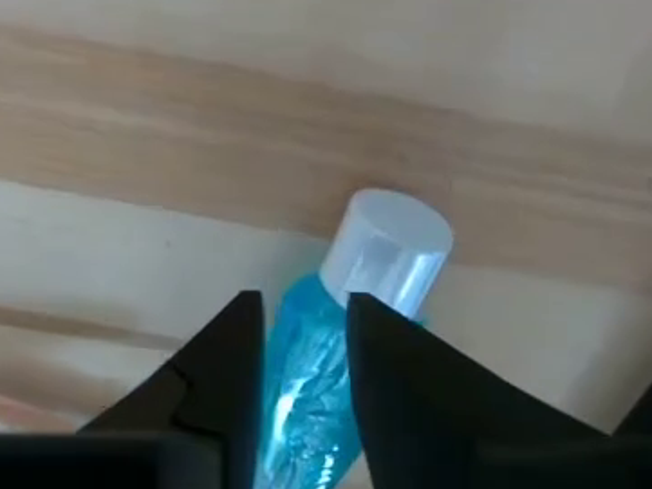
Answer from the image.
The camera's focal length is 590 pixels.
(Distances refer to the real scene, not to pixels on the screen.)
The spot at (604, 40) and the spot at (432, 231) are 50 mm apart.
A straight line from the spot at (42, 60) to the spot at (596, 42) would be 108 mm long.
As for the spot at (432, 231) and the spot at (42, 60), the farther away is the spot at (432, 231).
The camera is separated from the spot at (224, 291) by 144 mm.
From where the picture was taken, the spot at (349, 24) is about 111 mm away.
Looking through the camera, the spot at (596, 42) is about 119 mm away.
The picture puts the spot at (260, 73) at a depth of 114 mm.
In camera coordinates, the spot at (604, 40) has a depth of 119 mm.
